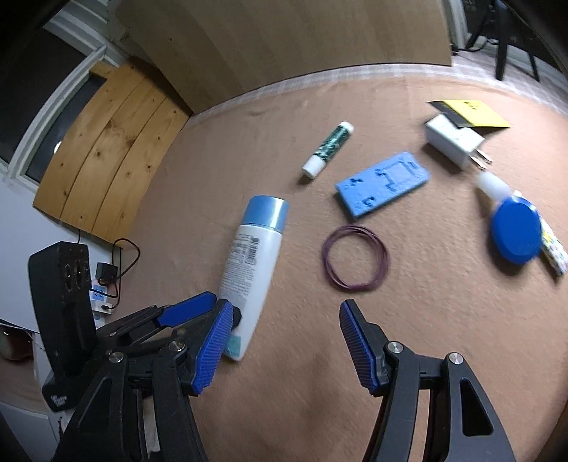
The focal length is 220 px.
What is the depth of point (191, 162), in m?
0.348
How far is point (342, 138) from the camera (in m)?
0.195
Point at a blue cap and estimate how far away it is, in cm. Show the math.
Position in the image: (265, 210)
Edge pixels: (246, 208), (286, 217)
Size in the image = sqrt((286 - 246)**2 + (217 - 208)**2) = 41 px
Physical size ~ 3.6 cm
Distance from the camera = focal length * physical size / size in the image = 220 * 3.6 / 41 = 19.3 cm
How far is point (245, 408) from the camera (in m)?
0.160
